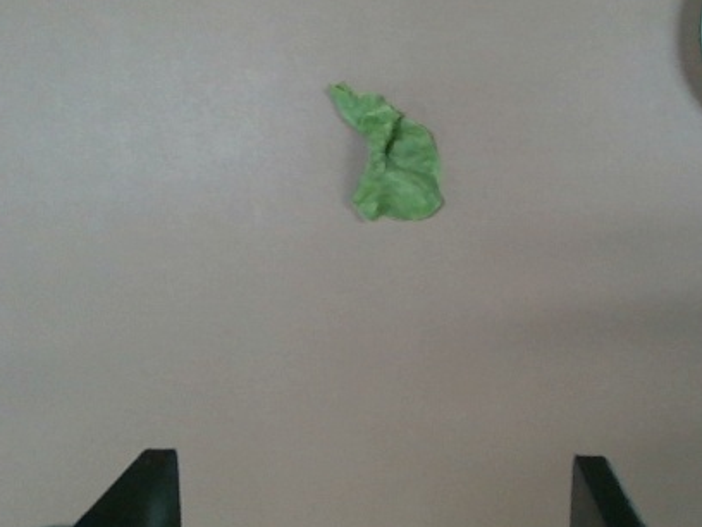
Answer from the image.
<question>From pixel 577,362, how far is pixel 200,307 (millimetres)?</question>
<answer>That's roughly 371 mm.</answer>
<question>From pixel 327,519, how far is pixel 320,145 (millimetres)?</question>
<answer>That's roughly 371 mm.</answer>
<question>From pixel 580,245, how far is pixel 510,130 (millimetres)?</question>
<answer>That's roughly 130 mm.</answer>
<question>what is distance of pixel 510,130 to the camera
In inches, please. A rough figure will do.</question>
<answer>Looks like 24 in.</answer>
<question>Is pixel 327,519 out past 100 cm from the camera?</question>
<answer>No</answer>
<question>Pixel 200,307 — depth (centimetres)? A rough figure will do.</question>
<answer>Roughly 66 cm from the viewpoint.</answer>
